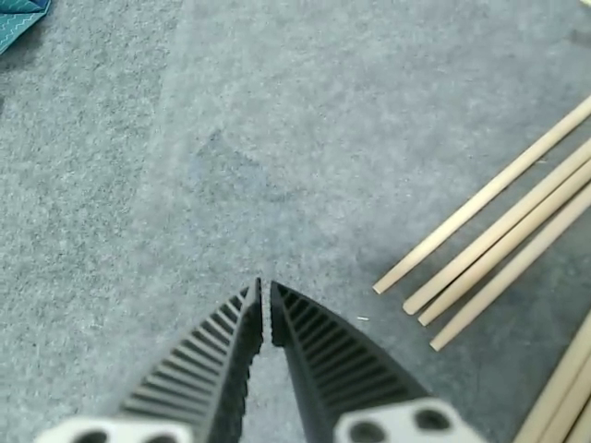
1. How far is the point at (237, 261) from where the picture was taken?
Maybe 20.5 centimeters.
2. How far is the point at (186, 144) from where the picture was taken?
Maybe 24.2 centimeters.
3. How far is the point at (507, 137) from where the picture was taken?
Maybe 17.9 centimeters.
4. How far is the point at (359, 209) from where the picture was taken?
Maybe 19.2 centimeters.
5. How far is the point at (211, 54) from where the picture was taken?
Maybe 25.9 centimeters.
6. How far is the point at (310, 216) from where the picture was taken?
Maybe 19.9 centimeters.
